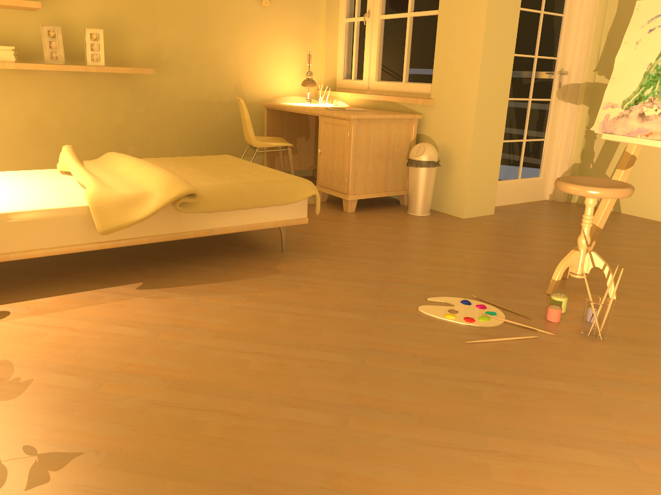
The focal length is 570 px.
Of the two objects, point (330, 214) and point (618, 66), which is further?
point (330, 214)

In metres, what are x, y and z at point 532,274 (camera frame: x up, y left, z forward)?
(-0.14, -1.09, 3.09)

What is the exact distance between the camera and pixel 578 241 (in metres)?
2.80

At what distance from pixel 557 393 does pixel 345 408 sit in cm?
72

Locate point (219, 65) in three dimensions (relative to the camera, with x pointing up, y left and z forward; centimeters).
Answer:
(158, 96, 496)

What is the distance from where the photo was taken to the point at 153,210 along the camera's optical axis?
102 inches

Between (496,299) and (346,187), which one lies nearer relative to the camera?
(496,299)

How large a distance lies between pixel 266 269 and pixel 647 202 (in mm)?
3252

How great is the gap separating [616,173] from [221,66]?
3327 mm

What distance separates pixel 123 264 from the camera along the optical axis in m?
2.96

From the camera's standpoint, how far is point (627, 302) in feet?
8.99

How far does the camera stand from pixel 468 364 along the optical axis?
2.07m

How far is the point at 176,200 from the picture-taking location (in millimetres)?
2665

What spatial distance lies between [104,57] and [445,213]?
2799 millimetres

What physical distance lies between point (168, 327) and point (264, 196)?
986 mm

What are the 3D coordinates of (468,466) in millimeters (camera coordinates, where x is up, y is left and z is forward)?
(-584, -367, 1526)

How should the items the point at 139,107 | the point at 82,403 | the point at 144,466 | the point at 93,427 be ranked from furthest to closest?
the point at 139,107
the point at 82,403
the point at 93,427
the point at 144,466

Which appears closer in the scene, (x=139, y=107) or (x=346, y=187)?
(x=346, y=187)

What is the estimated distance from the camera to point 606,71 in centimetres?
465

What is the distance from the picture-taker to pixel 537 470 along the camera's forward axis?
152 centimetres

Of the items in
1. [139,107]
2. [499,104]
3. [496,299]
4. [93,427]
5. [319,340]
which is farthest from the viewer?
[139,107]

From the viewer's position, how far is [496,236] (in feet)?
12.5

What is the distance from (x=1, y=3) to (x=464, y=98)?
3.17m
